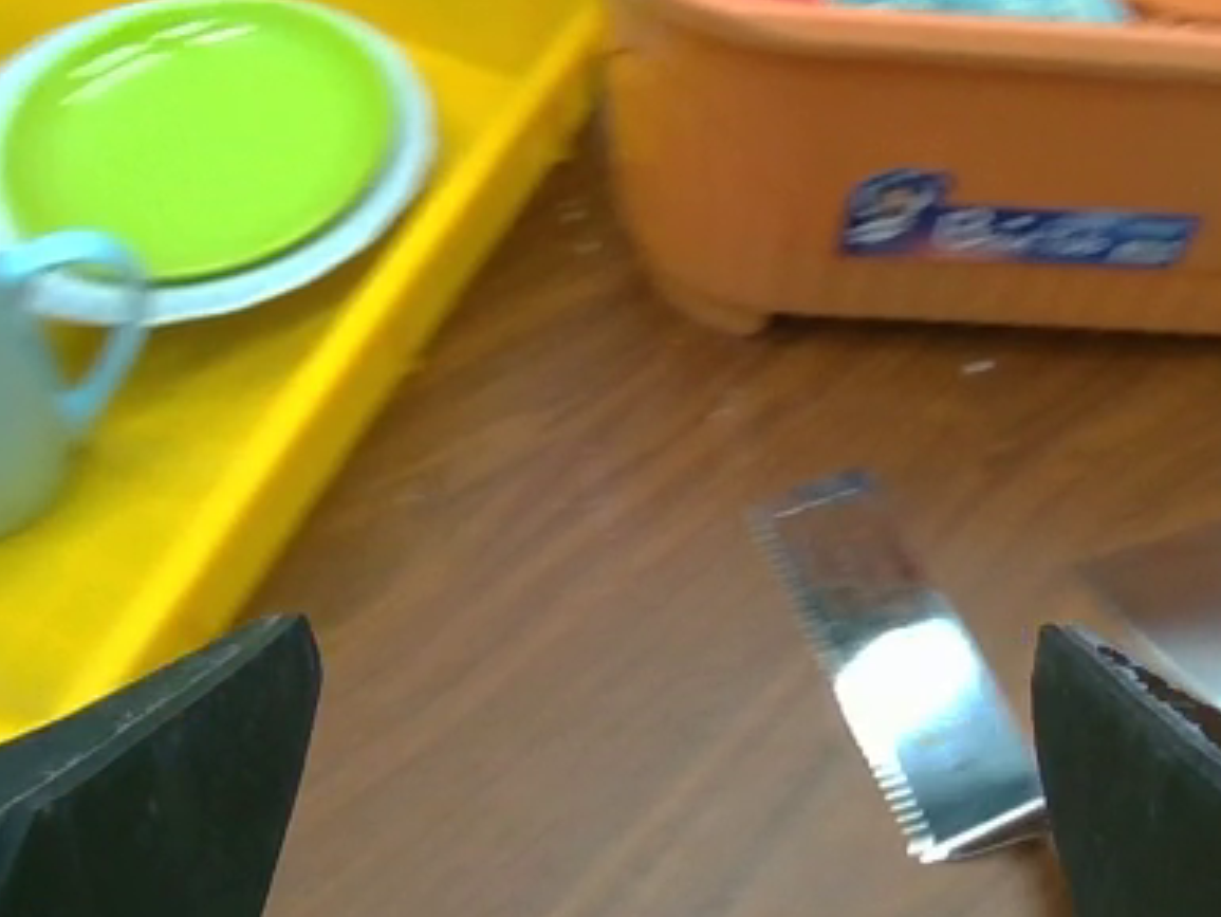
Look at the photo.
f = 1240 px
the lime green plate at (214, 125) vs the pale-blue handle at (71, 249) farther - the lime green plate
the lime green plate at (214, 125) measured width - 144 mm
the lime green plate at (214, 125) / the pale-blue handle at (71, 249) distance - 131 mm
